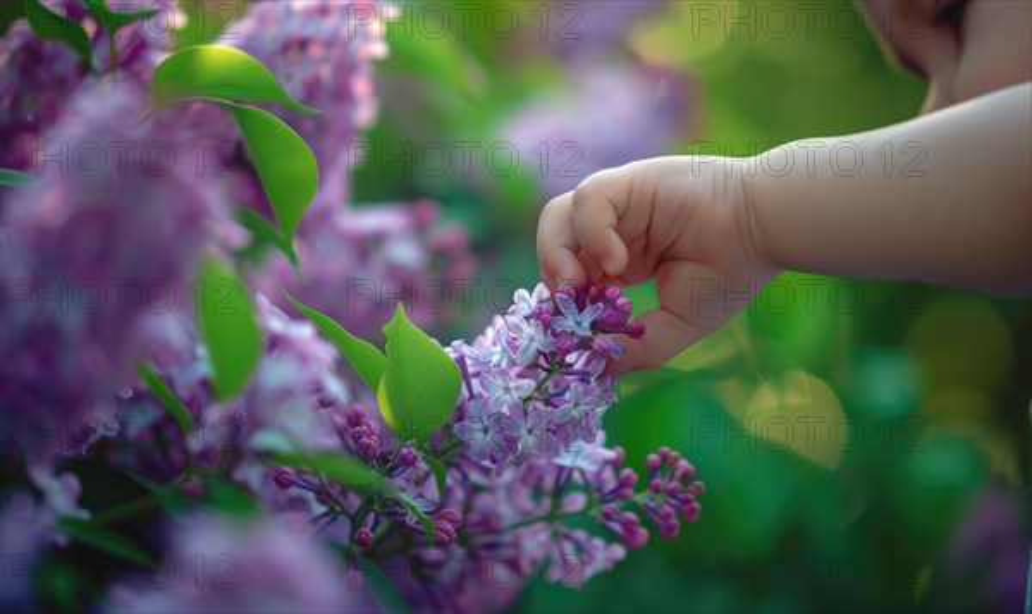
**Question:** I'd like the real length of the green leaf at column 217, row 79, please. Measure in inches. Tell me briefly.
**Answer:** Around 1.8 inches, longest side.

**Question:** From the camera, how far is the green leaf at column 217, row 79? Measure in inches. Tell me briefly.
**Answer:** The depth is 21.2 inches.

